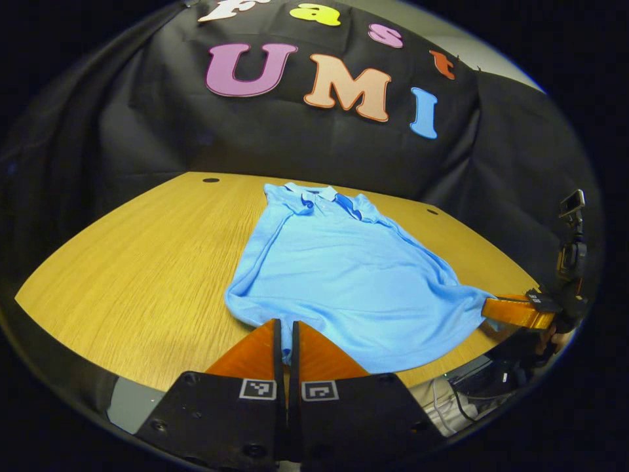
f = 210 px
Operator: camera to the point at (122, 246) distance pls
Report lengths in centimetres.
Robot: Roughly 20.4 cm
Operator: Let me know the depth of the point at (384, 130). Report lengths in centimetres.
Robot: Roughly 69.4 cm
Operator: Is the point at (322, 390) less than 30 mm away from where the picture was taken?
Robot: No
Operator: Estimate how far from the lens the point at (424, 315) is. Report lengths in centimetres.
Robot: Roughly 20.8 cm
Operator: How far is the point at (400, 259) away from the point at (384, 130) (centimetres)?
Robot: Roughly 64.2 cm
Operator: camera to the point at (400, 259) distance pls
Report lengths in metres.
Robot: Roughly 0.327 m
